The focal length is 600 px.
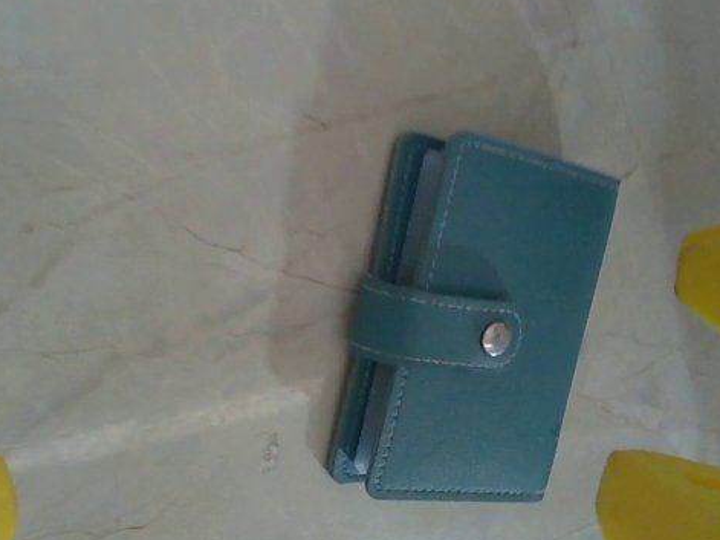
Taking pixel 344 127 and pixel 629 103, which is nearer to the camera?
pixel 344 127

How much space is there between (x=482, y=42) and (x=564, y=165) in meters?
0.044

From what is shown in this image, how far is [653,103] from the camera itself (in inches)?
8.90

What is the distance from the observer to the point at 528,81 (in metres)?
0.192

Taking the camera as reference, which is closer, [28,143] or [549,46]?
[28,143]

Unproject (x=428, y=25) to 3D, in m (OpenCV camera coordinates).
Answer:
(0.019, -0.068, 0.168)

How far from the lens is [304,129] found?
0.154 metres

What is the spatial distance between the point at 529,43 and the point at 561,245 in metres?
0.063

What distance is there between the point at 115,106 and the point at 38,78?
0.016m

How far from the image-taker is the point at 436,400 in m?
0.172

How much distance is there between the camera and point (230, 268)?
15.1 cm

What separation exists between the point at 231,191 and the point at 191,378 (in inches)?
1.92

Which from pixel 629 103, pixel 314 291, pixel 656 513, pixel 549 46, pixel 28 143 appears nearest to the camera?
pixel 656 513

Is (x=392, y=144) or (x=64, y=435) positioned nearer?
(x=64, y=435)

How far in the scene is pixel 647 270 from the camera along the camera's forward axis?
0.244m

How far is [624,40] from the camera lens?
0.212 m

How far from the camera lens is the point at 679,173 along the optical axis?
0.797 ft

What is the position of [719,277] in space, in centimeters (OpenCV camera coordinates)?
(8.6, 0.2, 15.2)

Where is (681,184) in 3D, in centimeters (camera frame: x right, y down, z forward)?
(12.4, -3.4, 24.5)

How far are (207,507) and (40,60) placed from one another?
0.119 metres

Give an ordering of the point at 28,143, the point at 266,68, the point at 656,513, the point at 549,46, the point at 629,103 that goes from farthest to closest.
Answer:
the point at 629,103
the point at 549,46
the point at 266,68
the point at 28,143
the point at 656,513

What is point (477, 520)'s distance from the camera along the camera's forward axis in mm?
221

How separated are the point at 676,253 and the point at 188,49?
0.208m
